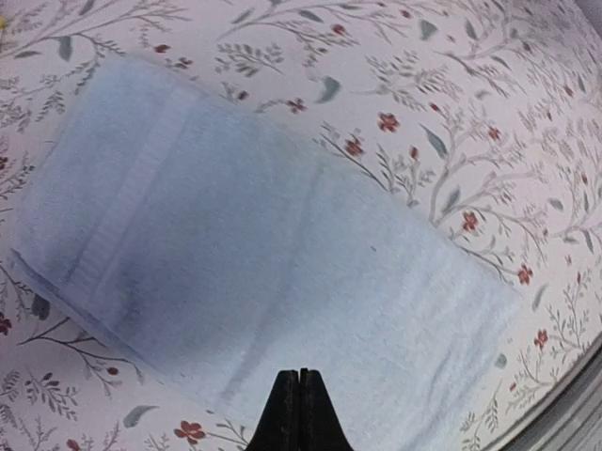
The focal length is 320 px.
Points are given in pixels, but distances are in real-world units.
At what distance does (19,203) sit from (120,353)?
0.450 feet

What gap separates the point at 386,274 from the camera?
202 millimetres

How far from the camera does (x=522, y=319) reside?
0.21 m

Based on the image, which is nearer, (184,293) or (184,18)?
(184,293)

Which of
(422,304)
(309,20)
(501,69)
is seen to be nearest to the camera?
(422,304)

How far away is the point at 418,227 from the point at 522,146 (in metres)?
0.15

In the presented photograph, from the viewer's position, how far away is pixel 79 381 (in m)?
0.16

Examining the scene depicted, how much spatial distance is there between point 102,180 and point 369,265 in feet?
0.61

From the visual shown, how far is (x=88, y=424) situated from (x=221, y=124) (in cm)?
23.2

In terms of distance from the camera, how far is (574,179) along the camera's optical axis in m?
0.24

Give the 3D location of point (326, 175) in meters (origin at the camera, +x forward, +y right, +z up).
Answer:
(0.209, 0.019, 0.030)

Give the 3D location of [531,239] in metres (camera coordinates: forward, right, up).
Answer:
(0.224, 0.199, -0.015)

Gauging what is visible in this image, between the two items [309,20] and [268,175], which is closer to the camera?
[268,175]

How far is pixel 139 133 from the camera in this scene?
0.649ft

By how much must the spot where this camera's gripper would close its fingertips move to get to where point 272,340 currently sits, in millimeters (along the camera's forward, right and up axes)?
(93, -16, -21)

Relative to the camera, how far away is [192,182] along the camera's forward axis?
197mm

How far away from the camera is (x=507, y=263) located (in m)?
0.22

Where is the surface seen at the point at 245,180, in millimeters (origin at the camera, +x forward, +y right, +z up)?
(201, -34, 26)

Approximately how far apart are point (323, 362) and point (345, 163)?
0.13 m

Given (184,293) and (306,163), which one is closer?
(184,293)

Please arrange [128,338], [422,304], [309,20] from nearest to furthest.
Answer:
1. [128,338]
2. [422,304]
3. [309,20]

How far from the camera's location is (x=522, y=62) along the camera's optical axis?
0.858ft

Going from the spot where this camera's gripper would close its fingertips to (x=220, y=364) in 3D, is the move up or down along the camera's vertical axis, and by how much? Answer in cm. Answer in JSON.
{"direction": "down", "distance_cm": 3.6}

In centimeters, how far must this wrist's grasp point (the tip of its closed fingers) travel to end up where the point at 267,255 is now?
10.8

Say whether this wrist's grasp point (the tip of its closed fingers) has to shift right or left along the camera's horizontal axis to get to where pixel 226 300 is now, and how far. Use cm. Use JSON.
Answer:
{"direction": "left", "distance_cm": 4.4}

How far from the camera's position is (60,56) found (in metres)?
0.20

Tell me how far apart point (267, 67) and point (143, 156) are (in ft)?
0.36
